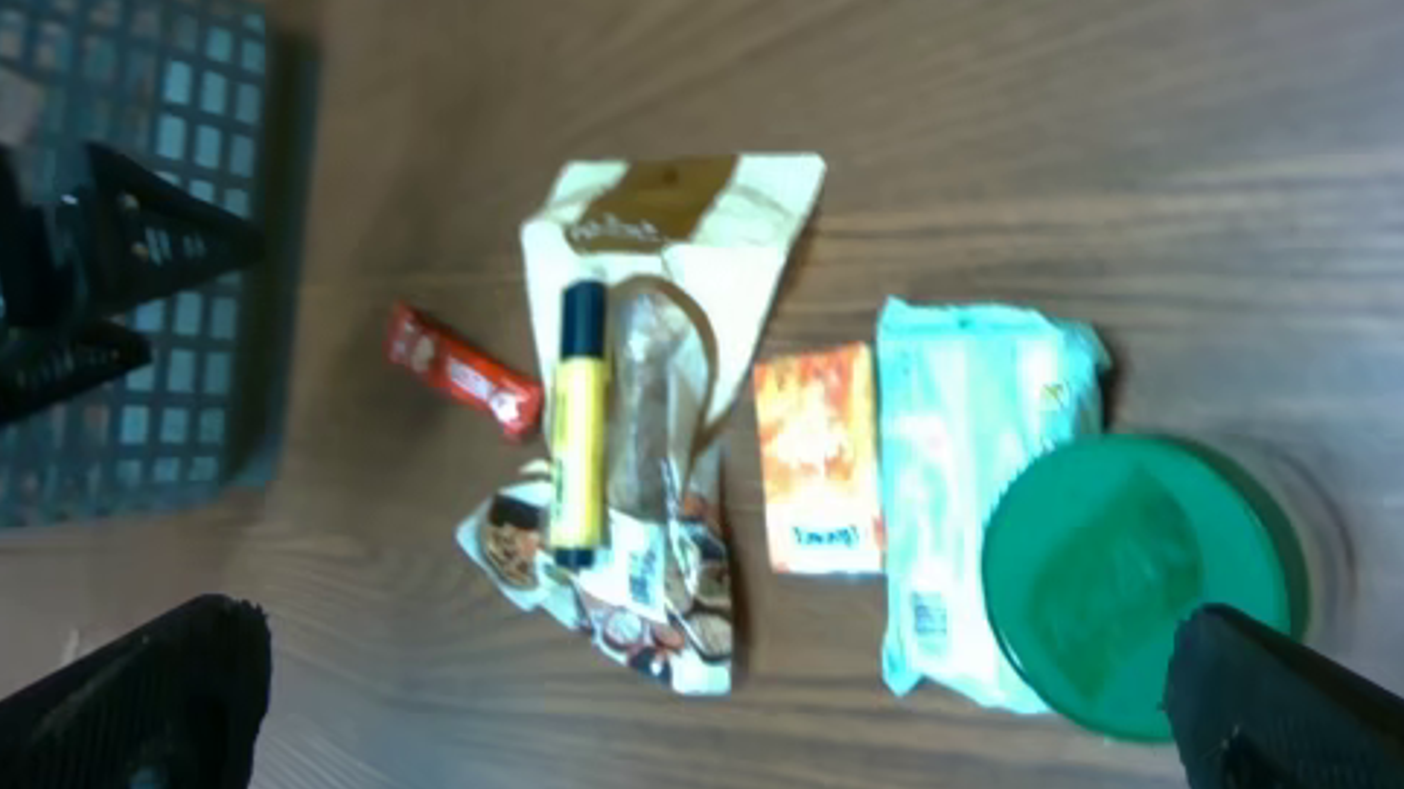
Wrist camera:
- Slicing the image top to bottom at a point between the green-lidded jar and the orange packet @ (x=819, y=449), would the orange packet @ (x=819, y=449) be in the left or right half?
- Left
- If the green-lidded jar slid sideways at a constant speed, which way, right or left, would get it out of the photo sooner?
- Right
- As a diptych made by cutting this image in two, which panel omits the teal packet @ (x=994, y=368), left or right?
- Left
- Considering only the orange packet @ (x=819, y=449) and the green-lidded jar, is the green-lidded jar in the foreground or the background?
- The foreground
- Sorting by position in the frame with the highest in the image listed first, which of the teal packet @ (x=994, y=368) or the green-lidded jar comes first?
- The teal packet
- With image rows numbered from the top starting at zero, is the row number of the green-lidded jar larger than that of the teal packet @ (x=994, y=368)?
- Yes
